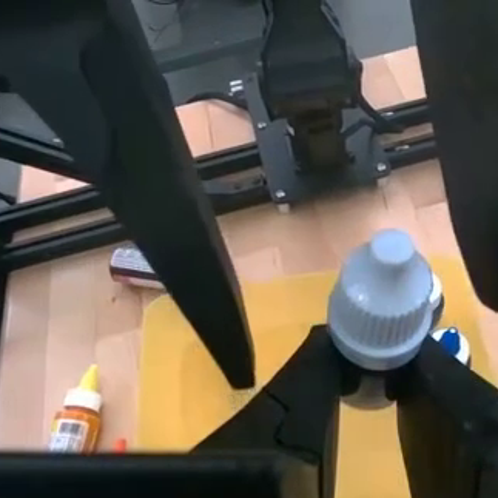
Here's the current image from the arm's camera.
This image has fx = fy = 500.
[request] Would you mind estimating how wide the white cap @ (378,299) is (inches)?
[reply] 0.7 inches.
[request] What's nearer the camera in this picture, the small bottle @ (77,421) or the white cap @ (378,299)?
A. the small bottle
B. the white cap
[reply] B.
